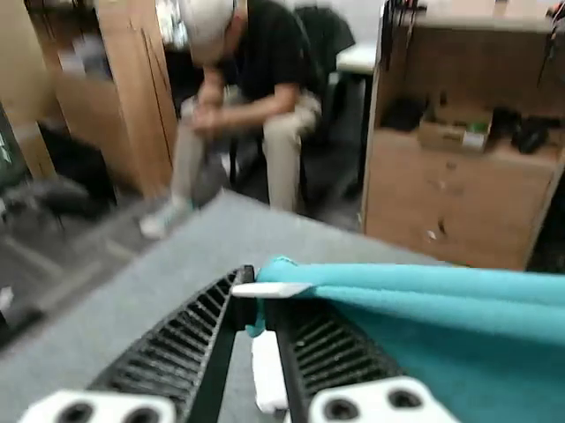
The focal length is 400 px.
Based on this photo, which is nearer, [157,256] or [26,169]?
[157,256]

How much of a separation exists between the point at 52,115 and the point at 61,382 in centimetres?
205.1

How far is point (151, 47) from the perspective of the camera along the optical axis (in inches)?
74.77

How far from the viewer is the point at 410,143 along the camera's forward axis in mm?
1250

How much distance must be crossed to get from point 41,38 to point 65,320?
6.328ft

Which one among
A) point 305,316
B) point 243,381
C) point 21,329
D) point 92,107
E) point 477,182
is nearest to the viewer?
point 305,316

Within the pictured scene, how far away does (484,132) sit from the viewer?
1141 mm

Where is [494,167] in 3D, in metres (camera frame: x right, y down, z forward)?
(0.639, -0.112, 1.153)

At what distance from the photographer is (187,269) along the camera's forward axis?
0.667 meters

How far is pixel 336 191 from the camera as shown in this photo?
81.87 inches

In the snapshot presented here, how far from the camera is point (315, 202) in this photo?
6.637 feet

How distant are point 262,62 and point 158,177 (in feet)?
3.271

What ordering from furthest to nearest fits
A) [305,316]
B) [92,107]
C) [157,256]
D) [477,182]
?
[92,107] → [477,182] → [157,256] → [305,316]

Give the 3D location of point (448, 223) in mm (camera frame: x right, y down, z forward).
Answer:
(583, 55, 1330)

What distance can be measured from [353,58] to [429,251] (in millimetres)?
909

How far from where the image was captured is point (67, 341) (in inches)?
22.27

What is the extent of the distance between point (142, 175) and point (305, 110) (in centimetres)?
100.1

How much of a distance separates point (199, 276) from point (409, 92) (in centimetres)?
106.2

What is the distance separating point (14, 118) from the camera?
6.696ft

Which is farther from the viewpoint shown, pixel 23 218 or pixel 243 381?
pixel 23 218

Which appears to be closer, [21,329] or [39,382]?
[39,382]

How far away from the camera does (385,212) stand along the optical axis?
1440mm

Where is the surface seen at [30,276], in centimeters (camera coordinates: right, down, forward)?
(-102.3, 29.5, 170.3)
